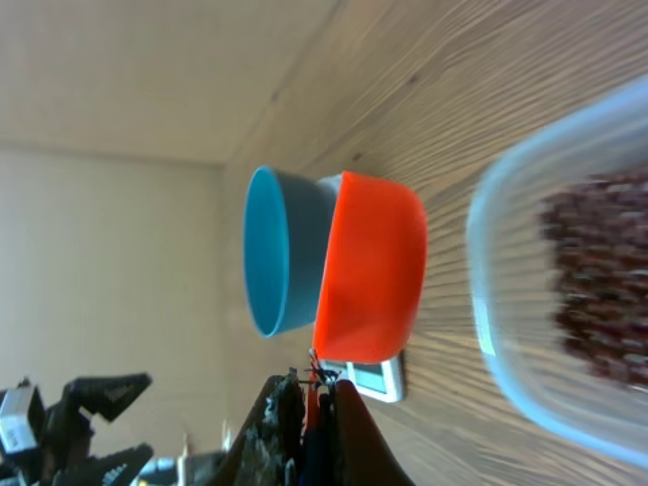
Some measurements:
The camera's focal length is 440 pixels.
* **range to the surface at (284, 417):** 0.072 m
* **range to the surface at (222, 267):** 1.198 m
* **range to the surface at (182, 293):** 1.151 m
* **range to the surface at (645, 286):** 0.169 m
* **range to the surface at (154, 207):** 1.126 m
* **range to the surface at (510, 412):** 0.274 m
